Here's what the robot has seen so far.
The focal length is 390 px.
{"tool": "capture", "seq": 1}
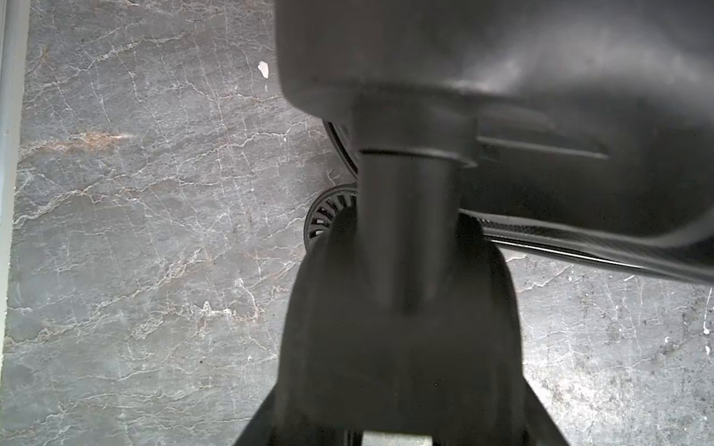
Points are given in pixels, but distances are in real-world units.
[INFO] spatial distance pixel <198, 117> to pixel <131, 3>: 80mm
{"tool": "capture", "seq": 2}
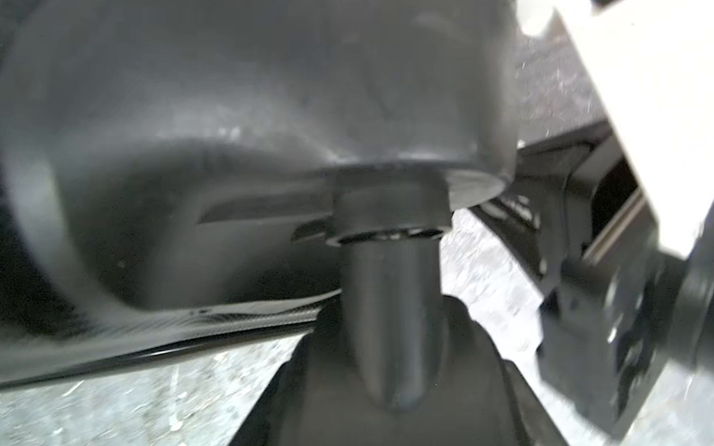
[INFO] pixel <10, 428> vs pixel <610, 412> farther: pixel <10, 428>
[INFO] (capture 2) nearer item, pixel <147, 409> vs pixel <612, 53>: pixel <612, 53>
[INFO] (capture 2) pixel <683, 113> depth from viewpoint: 83mm
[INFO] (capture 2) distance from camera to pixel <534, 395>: 81mm
